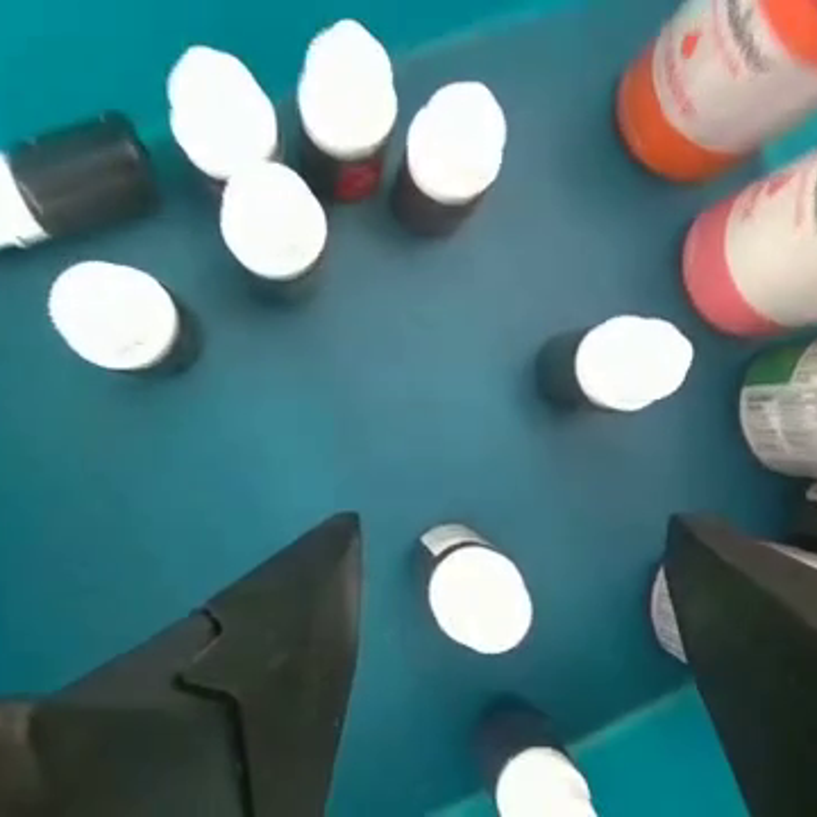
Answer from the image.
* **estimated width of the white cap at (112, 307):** 2.0 centimetres.
